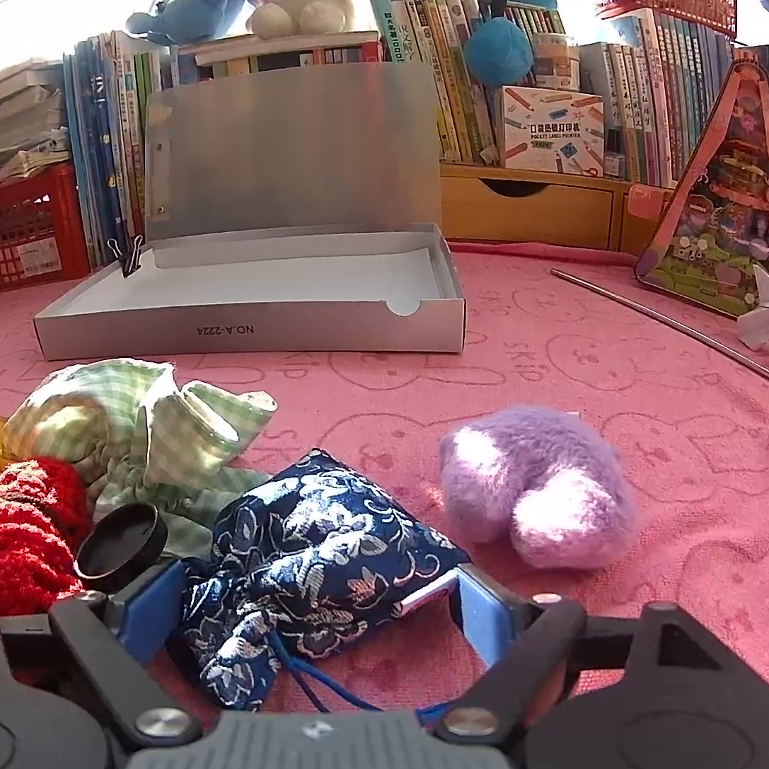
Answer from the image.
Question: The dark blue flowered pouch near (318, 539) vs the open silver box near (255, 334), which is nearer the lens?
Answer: Looks like the dark blue flowered pouch.

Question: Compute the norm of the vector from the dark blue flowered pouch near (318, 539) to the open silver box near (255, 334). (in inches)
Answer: I'd say 7.9in.

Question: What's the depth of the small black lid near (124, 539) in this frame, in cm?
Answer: I'd say 14.2cm.

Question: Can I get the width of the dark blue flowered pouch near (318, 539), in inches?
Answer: Maybe 2.3in.

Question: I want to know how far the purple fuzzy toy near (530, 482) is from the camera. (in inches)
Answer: I'd estimate 6.9in.

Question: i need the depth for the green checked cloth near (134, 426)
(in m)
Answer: It's about 0.188m away.

